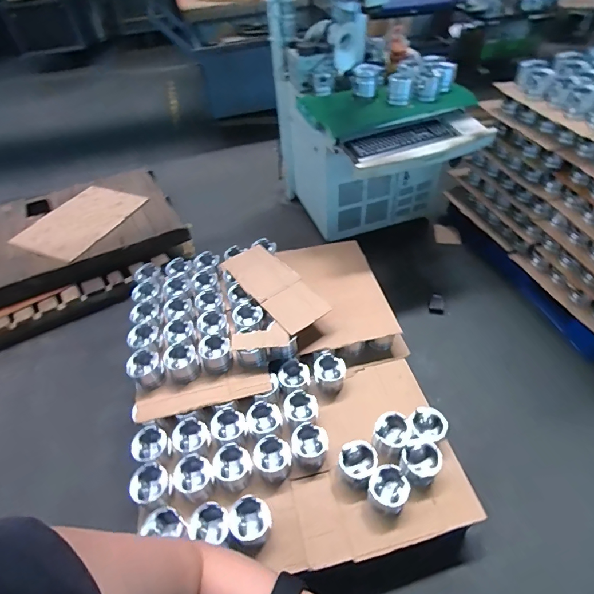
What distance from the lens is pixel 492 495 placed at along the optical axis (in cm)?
135.0

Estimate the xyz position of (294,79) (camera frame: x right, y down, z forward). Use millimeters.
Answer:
(-10, -1130, 2023)

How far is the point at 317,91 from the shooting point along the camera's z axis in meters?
1.888

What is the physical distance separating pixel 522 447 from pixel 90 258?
216.1cm

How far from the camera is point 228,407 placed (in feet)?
4.430

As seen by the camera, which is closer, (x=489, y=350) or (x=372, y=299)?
(x=372, y=299)

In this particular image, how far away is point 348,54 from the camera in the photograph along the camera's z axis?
1.891 meters

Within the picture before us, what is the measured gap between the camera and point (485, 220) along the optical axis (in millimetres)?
2153

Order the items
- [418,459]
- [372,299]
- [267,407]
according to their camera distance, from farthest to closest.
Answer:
[372,299] > [267,407] > [418,459]

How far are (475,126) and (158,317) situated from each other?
5.069 feet

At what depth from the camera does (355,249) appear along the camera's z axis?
6.178ft

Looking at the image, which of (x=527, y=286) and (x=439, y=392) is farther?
(x=527, y=286)

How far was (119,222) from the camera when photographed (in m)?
2.248

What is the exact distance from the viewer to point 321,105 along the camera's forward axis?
186.9cm

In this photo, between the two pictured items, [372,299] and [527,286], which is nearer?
[372,299]

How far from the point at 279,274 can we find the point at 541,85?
144.3 centimetres

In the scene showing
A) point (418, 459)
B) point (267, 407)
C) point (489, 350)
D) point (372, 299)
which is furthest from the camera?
point (489, 350)

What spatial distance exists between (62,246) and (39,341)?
509 millimetres

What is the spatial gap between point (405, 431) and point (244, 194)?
188.3cm

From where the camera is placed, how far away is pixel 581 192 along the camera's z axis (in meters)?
1.624

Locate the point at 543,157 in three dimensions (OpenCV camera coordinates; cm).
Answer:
(111.2, -62.9, 175.5)

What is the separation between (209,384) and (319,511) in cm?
55.8

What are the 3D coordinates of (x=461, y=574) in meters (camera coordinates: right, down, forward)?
(0.505, 0.851, 1.193)
